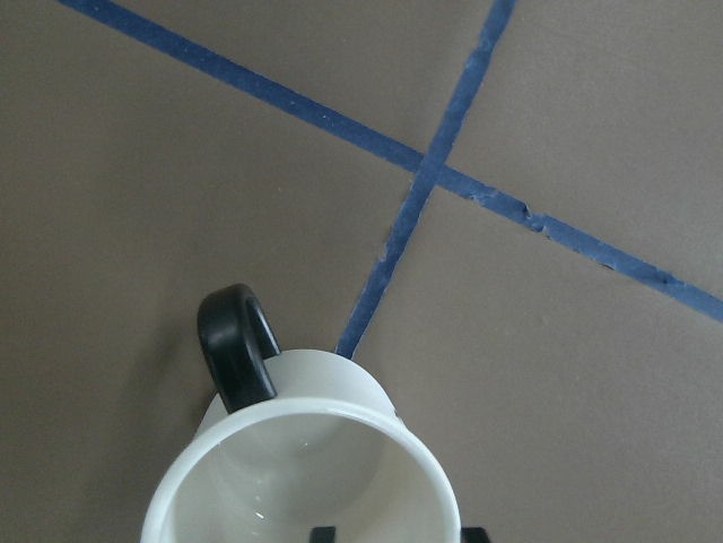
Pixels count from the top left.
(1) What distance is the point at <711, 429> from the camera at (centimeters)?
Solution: 25.8 cm.
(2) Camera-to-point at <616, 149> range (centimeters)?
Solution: 24.4 cm.
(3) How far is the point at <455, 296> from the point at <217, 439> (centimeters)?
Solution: 13.1 cm.
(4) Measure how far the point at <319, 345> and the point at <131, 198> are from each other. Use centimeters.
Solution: 10.5 cm.
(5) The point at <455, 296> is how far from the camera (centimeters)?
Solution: 24.4 cm.
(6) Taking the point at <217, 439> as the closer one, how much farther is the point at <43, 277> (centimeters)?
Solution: 7.8 cm.
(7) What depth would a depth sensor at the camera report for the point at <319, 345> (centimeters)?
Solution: 24.1 cm.
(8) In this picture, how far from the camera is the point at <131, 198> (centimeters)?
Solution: 23.0 cm.
